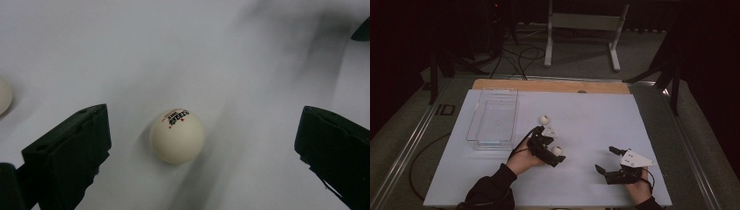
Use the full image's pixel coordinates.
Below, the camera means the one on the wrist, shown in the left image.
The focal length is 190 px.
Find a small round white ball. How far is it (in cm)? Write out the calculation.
Location: (176, 136)
Opposite edges: (152, 147), (202, 125)
Size in pixels = sqrt((202 - 152)^2 + (147 - 125)^2) = 55 px
Actual size ≈ 3.7 cm
Depth = focal length * actual size / size in pixels = 190 * 3.7 / 55 = 12.8 cm
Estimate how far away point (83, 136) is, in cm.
7.0
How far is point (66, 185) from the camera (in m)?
0.06
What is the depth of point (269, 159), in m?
0.16
